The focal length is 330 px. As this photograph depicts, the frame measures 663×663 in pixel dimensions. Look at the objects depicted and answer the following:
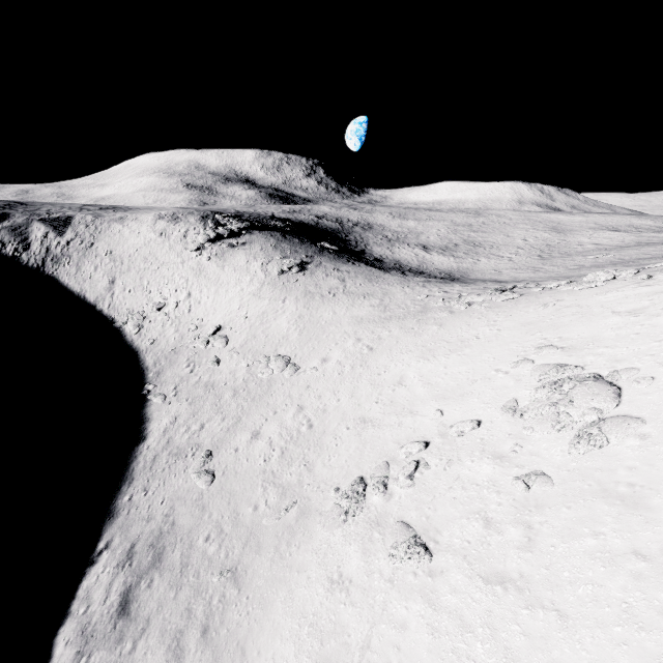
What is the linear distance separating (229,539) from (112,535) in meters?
6.58

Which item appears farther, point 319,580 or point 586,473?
point 319,580

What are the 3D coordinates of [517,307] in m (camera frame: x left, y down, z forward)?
(-12.20, -1.60, 21.75)

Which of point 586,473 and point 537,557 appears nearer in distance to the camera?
point 537,557

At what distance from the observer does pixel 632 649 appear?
5.68 meters

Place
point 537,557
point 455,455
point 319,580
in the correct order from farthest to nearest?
point 455,455 → point 319,580 → point 537,557

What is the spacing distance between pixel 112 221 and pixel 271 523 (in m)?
50.8

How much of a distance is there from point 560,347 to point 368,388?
33.8ft

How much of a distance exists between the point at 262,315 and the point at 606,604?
3334 cm

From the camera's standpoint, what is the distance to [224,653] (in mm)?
9664

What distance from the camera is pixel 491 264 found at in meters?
52.1

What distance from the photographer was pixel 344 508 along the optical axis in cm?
1286

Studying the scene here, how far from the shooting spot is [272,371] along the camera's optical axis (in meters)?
27.6

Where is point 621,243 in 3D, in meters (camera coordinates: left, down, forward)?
(-44.98, -13.60, 51.50)

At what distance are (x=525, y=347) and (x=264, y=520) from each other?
14746 millimetres

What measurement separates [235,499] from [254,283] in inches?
1137

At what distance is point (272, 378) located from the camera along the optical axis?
26.8m

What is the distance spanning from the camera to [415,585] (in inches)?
354

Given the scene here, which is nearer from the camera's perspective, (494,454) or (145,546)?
(494,454)

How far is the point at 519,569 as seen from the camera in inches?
312

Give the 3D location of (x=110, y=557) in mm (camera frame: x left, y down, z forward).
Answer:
(9862, 10093, 14781)

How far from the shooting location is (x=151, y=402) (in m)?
27.8

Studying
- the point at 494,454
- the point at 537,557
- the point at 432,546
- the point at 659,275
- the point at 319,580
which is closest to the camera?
the point at 537,557
